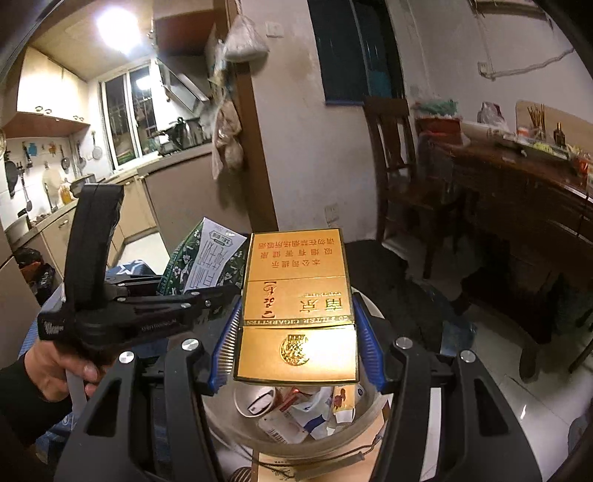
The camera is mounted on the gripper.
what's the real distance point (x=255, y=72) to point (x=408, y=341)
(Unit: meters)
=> approx. 1.004 meters
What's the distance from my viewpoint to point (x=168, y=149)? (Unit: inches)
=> approx. 51.6 inches
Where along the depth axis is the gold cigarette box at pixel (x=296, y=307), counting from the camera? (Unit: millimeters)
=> approx. 100 millimeters
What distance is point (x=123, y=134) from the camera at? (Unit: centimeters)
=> approx. 200.0 centimeters
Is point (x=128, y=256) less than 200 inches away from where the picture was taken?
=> yep
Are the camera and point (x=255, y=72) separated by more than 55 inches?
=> nope
